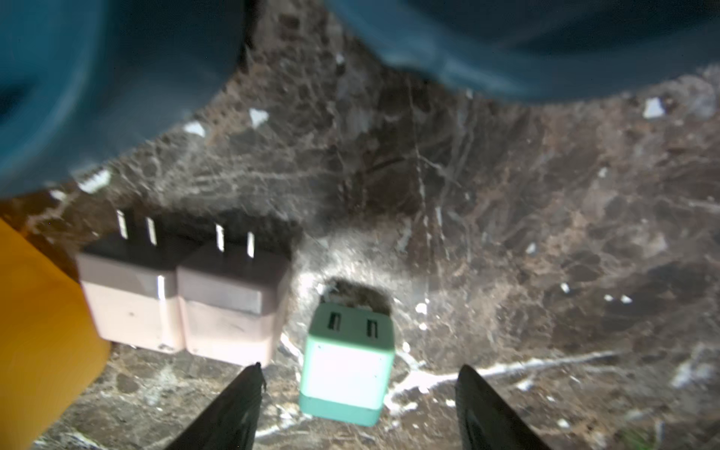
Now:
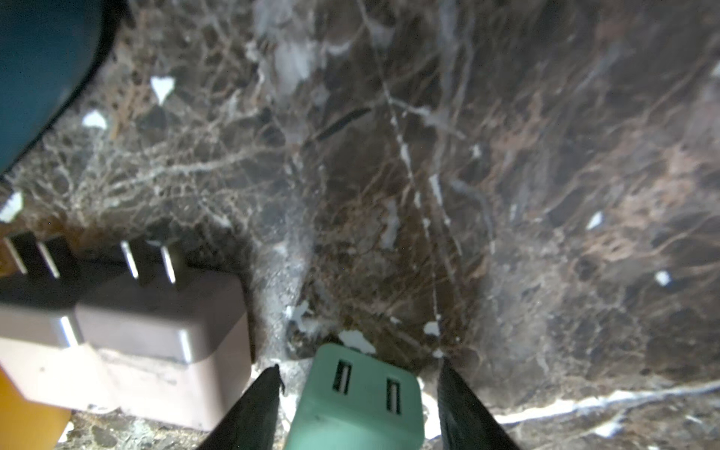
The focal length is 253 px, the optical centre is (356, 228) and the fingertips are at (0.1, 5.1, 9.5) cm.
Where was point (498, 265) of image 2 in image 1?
[470, 269]
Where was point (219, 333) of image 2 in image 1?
[279, 298]
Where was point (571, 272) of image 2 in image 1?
[514, 278]
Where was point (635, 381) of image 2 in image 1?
[543, 352]
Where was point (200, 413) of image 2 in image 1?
[254, 354]
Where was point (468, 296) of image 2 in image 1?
[448, 288]
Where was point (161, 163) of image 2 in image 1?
[243, 168]
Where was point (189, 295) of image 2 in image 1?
[261, 268]
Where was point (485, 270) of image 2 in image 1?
[462, 272]
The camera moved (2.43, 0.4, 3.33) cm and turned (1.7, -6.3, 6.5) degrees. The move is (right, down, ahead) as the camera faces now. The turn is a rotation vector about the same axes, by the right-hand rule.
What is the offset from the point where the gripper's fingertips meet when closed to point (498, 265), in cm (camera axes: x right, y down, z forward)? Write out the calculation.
Match in image 1: (470, 269)
Lens distortion: small
With the camera's turn undone = (470, 269) rotated by (-1.7, 6.3, -6.5) degrees = (511, 264)
Disparity in x = 511 − 498 = 13 px
Pixels from centre = 511 − 356 = 155 px
Depth = (focal length × move right − pixels from centre × move ahead) ÷ disparity = (253 × 2.43 − 155 × 3.33) ÷ 13 = (614.79 − 516.15) ÷ 13 = 98.64 ÷ 13 = 7.6 cm
Right of the camera = (x − centre x) × depth ÷ focal length = (498 − 356) × 7.6 ÷ 253 = 4.3 cm
Down from the camera = (y − centre y) × depth ÷ focal length = (265 − 228) × 7.6 ÷ 253 = 1.1 cm
Offset = (right, down, depth) − fingertips = (4.3, 1.1, 7.6) − (0.1, 5.1, 9.5) = (4.2, -4.0, -1.9) cm
Would the fingertips close on that exact spot? no
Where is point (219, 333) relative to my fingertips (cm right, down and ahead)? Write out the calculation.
Match in image 1: (279, 298)
Lens distortion: small
With the camera's turn undone = (279, 298) rotated by (-1.7, 6.3, -6.5) degrees = (317, 311)
Disparity in x = 317 − 219 = 98 px
Pixels from centre = 317 − 356 = -39 px
Depth = (focal length × move right − pixels from centre × move ahead) ÷ disparity = (253 × 2.43 − (-39) × 3.33) ÷ 98 = (614.79 − (-129.87)) ÷ 98 = 744.66 ÷ 98 = 7.6 cm
Right of the camera ≈ -4.1 cm
Down from the camera ≈ 3.0 cm
Offset = (right, down, depth) − fingertips = (-4.1, 3.0, 7.6) − (0.1, 5.1, 9.5) = (-4.2, -2.1, -1.9) cm
Would the fingertips close on that exact spot? no
